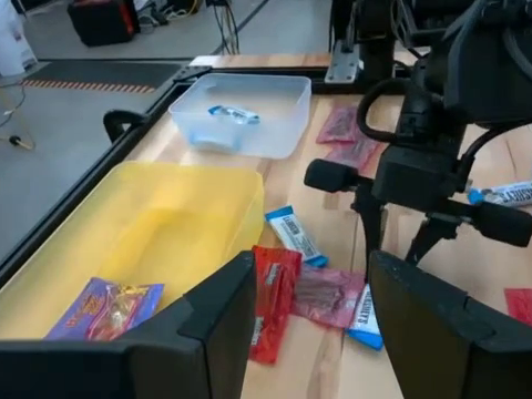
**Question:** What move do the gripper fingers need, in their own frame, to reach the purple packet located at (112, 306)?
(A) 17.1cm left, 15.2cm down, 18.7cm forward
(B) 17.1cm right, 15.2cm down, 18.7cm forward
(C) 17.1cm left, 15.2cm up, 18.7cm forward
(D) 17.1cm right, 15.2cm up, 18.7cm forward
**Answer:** (A)

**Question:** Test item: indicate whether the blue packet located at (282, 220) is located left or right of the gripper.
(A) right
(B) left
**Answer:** (B)

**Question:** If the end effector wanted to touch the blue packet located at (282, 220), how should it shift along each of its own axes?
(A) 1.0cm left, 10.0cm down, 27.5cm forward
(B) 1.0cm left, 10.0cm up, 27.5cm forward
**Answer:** (A)

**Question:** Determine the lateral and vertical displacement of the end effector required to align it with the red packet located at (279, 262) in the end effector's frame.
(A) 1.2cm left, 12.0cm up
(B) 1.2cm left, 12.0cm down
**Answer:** (B)

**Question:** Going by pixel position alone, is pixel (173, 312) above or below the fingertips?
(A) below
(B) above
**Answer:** (A)

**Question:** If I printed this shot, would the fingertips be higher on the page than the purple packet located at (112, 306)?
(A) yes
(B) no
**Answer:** (A)

